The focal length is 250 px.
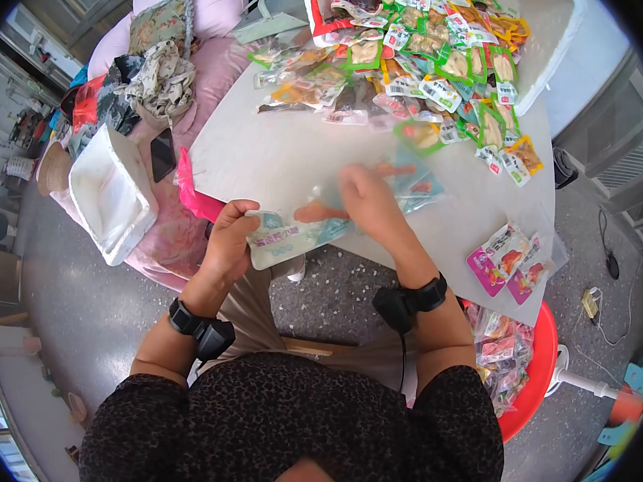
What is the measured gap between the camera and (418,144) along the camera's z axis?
0.38 m

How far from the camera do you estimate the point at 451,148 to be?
38.7 centimetres

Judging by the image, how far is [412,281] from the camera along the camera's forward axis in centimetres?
28.4

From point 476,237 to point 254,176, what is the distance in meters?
0.41

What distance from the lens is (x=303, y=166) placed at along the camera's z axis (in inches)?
16.67

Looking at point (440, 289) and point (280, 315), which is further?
point (280, 315)

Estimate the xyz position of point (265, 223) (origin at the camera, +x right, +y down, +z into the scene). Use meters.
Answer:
(-0.072, -0.023, 0.314)

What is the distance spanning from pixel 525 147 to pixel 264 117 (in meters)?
0.57

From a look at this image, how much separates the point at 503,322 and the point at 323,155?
2.381ft

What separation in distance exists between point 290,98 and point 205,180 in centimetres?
23.3

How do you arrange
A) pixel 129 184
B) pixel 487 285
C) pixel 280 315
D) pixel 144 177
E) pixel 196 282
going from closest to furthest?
pixel 196 282 < pixel 487 285 < pixel 129 184 < pixel 144 177 < pixel 280 315

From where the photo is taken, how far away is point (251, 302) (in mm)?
439

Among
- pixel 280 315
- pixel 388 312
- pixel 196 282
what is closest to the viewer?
pixel 196 282

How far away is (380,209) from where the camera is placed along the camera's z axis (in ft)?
0.90

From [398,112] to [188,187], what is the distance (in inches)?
17.29

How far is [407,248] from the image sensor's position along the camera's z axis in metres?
0.27

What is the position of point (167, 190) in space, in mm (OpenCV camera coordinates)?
(-387, -130, 524)

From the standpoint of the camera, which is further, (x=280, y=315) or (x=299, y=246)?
(x=280, y=315)

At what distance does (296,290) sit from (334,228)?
563 millimetres

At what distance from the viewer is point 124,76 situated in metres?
0.54

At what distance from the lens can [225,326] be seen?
0.29 metres

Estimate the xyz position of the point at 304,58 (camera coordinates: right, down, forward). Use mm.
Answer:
(-32, -406, 437)

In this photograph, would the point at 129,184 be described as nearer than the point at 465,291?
No
